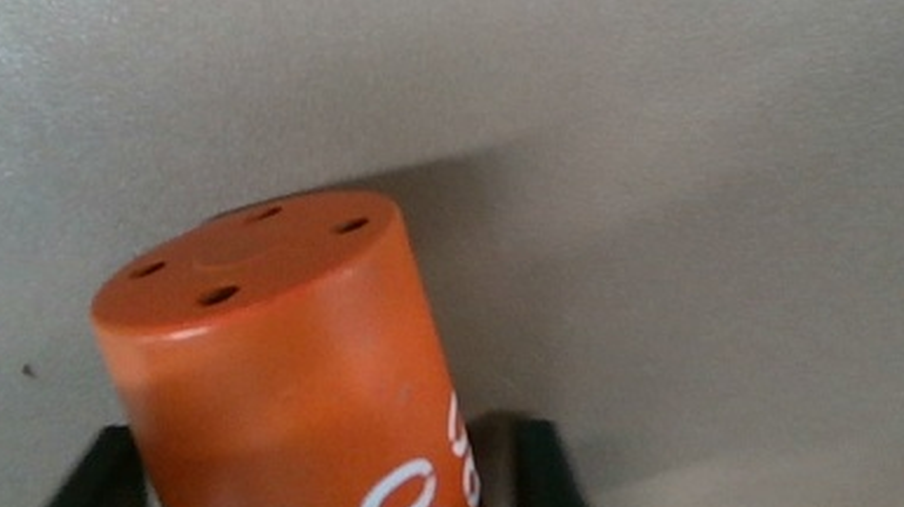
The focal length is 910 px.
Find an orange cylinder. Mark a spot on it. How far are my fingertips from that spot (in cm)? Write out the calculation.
Where the fingertips would meet: pixel (330, 464), depth ≈ 16.4 cm
Orange cylinder: pixel (273, 355), depth ≈ 11.2 cm
Ahead = object depth - fingertip depth = 11.2 - 16.4 = -5.2 cm
Right of the fingertips ≈ -0.4 cm
Down from the fingertips ≈ -3.3 cm
Distance = √(ahead² + right² + down²) = √((-5.2)² + (-0.4)² + (-3.3)²) = 6.2 cm
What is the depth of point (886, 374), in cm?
15.0
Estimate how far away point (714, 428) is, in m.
0.154
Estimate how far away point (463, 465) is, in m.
0.130
